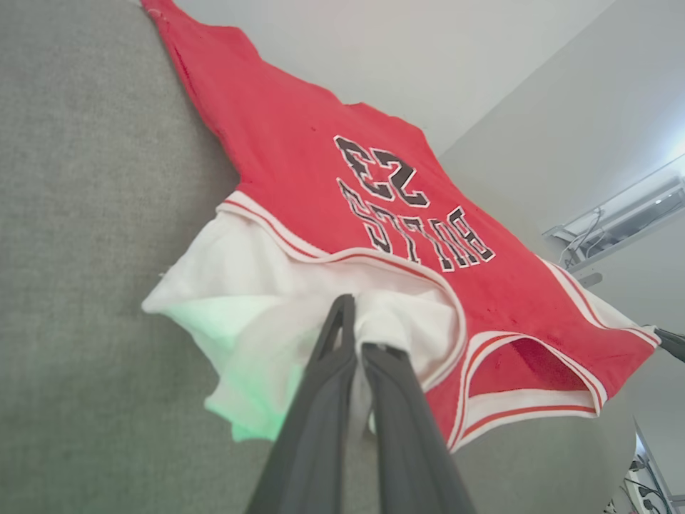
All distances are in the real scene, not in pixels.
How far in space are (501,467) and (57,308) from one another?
0.957 feet

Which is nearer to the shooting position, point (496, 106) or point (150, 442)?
point (150, 442)

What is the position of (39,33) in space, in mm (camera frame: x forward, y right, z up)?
(202, -179, 131)

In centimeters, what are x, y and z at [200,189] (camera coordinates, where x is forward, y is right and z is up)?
(20.6, -8.2, 3.9)

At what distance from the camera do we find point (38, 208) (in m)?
0.15

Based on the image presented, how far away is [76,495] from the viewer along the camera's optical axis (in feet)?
0.40

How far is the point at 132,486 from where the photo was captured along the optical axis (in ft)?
0.43

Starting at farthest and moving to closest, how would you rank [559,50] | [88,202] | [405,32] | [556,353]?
[559,50] > [405,32] > [556,353] > [88,202]

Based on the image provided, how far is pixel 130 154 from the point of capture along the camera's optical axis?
0.634ft

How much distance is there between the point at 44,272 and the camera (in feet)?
0.48

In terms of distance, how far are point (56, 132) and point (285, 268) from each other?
5.32 inches

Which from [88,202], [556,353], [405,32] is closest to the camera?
[88,202]

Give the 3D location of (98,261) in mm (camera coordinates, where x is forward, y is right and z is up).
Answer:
(158, -108, -2)

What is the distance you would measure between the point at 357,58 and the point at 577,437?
575 mm

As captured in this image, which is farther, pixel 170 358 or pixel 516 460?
pixel 516 460

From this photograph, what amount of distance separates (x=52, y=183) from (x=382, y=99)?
559mm

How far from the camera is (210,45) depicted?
0.953 ft

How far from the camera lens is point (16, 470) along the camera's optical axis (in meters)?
0.12

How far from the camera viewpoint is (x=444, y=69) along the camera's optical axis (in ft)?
1.97

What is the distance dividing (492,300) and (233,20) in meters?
0.46

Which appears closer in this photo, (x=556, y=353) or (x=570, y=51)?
(x=556, y=353)

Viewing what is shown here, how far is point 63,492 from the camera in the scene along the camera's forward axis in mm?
120

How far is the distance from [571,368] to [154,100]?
0.35 metres
